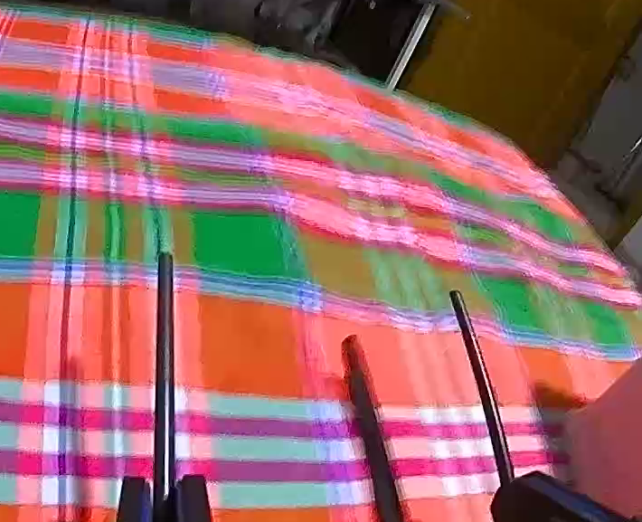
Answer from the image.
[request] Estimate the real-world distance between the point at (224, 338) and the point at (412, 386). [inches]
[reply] Approximately 3.5 inches
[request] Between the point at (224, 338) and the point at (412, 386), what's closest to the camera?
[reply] The point at (224, 338)
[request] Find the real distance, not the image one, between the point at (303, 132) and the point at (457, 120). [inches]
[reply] Approximately 11.6 inches
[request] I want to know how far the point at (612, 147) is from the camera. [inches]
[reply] Approximately 134.8 inches
